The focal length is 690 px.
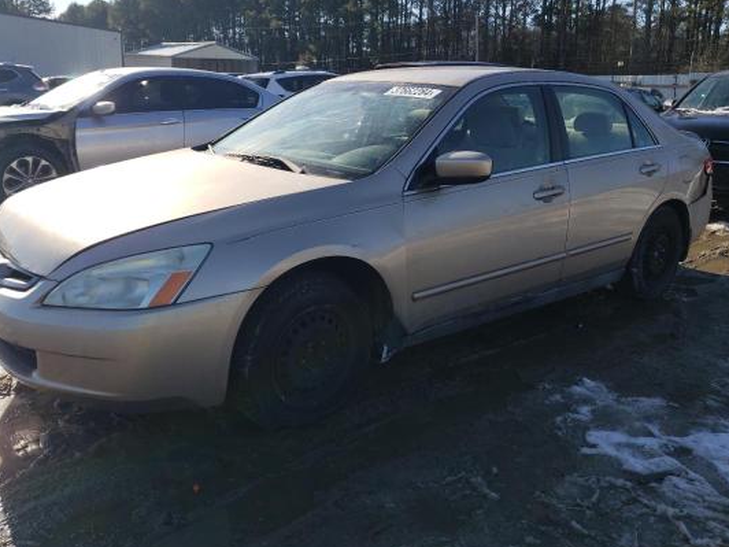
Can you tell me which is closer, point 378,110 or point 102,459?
point 102,459

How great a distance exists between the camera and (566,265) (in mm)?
4231

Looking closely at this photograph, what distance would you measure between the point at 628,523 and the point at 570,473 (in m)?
0.35

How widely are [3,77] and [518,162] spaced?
13834 mm

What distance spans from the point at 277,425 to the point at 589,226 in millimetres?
2358

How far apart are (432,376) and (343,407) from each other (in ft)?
2.10

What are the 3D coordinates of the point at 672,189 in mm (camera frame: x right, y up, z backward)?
(2186, 594, -4894)

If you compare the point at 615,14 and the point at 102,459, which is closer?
the point at 102,459

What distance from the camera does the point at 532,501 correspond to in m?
2.75

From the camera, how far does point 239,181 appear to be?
3.29 m

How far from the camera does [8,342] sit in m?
2.82

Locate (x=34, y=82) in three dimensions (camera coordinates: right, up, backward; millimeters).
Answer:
(-7083, 4095, -14835)

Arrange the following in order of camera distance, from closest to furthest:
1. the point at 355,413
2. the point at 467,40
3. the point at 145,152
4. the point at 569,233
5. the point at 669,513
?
the point at 669,513, the point at 355,413, the point at 569,233, the point at 145,152, the point at 467,40

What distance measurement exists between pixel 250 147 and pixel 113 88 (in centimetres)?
454

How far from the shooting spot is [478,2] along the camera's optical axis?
224 feet

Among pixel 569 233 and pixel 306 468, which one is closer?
pixel 306 468

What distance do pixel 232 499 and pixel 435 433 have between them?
100 centimetres

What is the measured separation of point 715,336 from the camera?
178 inches

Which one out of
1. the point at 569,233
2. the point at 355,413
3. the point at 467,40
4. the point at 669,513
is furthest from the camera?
the point at 467,40

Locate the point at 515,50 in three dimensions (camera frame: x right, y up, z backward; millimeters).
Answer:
(14317, 21121, -64926)

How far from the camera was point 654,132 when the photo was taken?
15.9ft

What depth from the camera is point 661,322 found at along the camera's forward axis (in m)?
4.75

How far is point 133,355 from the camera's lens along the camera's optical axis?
104 inches
